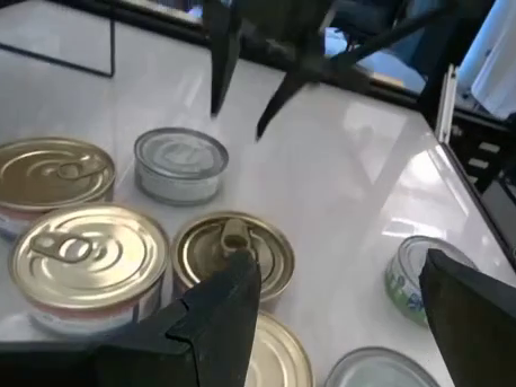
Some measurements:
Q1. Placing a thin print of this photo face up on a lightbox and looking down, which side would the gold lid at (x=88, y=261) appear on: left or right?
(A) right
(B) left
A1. (B) left

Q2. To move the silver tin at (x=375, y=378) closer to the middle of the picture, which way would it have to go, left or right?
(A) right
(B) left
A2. (B) left

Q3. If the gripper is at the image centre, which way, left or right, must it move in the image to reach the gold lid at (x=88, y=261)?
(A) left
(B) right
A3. (A) left

